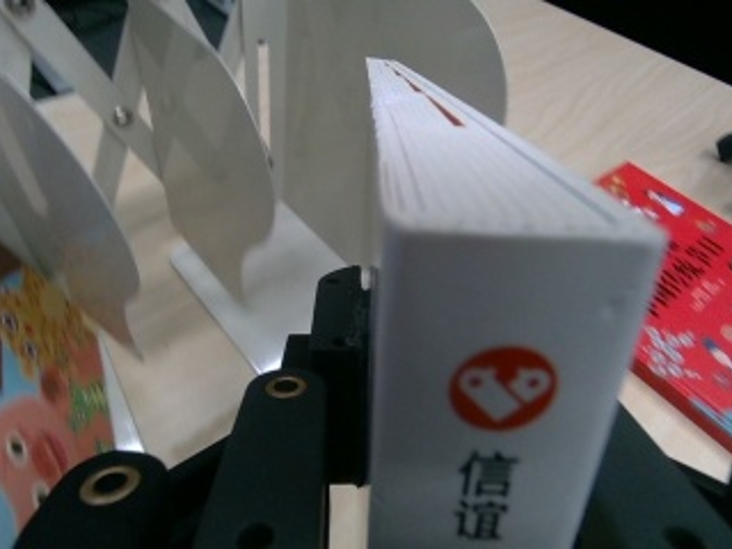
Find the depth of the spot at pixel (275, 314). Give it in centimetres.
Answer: Maybe 27.8 cm.
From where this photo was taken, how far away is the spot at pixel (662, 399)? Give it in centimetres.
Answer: Depth: 27.6 cm.
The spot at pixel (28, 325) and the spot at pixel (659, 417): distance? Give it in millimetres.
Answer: That's roughly 307 mm.
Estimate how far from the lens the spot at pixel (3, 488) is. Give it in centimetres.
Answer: The depth is 14.3 cm.
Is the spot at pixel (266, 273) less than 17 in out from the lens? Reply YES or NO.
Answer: YES.
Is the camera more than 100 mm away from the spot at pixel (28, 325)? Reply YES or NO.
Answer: YES.
